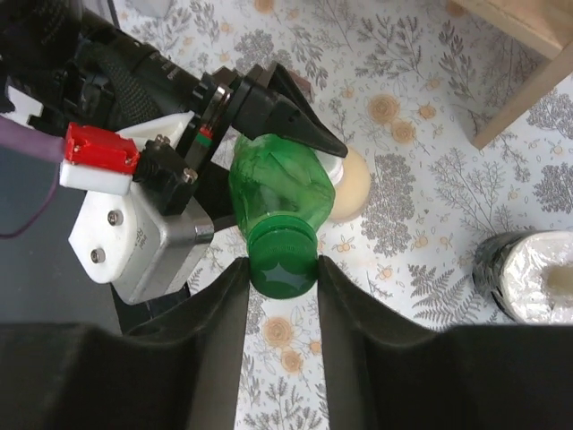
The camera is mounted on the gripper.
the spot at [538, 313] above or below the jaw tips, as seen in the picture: below
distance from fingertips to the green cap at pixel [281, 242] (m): 0.012
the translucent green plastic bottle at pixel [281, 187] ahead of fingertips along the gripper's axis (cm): 5.1
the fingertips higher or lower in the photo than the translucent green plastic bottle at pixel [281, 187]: lower
